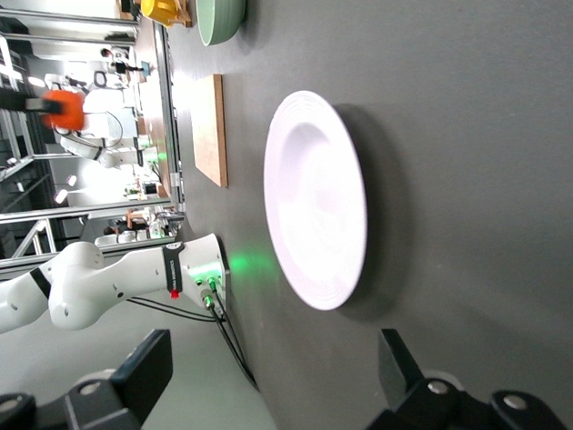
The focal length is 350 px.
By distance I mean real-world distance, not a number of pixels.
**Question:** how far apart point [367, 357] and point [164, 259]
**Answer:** 0.652 m

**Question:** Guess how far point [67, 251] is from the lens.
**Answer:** 0.859 m

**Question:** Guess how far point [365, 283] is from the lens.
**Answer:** 0.334 m

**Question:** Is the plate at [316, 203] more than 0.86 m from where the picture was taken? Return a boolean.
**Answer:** false

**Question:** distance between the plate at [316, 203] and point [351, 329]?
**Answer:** 0.139 m

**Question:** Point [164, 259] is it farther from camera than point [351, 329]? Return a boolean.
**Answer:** true

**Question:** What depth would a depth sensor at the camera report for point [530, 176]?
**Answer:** 0.182 m

